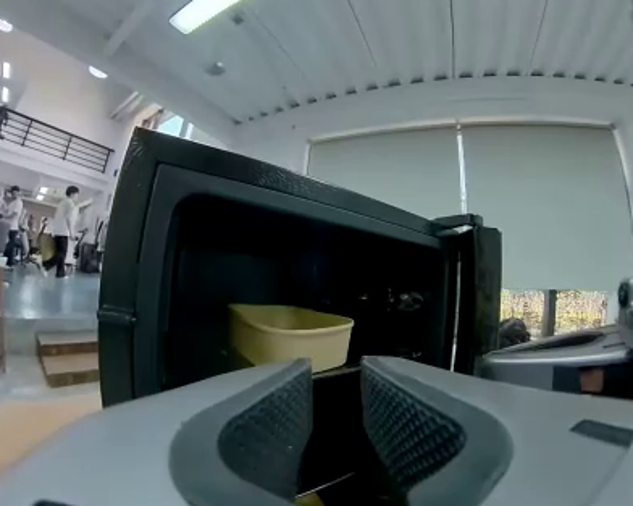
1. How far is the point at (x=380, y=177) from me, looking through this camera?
It's about 2.14 metres away.
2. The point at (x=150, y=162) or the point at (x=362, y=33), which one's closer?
the point at (x=150, y=162)
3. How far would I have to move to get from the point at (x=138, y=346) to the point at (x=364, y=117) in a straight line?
2.47 metres or so.
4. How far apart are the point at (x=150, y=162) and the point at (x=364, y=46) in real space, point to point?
They're about 2.21 metres apart.
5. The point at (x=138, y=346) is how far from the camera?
I'd say 0.12 metres.
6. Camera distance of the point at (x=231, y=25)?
The camera is 1.43 metres from the point at (x=231, y=25).
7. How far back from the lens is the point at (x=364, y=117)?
2.11 metres, roughly.
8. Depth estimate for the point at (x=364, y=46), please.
It's about 1.56 metres away.
